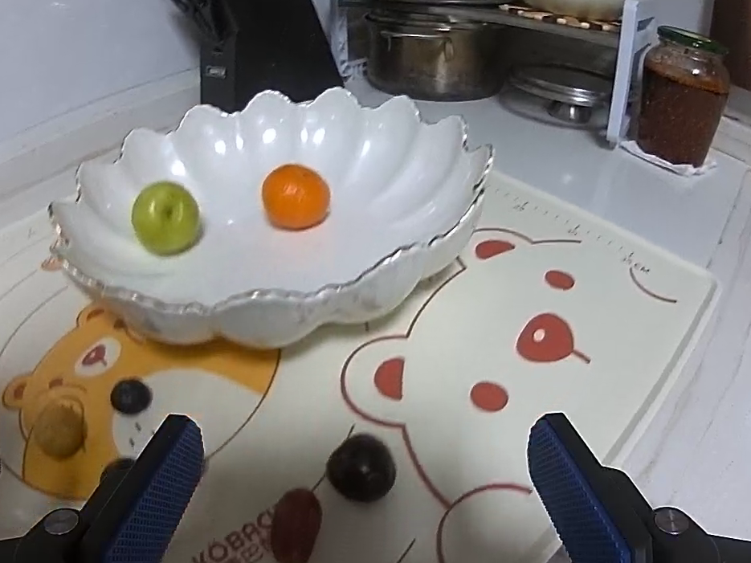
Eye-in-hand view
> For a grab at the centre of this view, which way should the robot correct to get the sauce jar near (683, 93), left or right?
Right
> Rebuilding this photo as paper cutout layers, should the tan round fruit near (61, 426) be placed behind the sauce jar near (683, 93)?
No
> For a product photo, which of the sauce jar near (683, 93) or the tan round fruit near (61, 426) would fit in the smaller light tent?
The tan round fruit
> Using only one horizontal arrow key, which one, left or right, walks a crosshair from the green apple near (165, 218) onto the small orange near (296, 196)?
Right
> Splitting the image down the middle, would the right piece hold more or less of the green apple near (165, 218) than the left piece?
Less
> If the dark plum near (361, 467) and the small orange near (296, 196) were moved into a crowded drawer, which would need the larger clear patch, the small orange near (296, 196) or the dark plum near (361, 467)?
The small orange
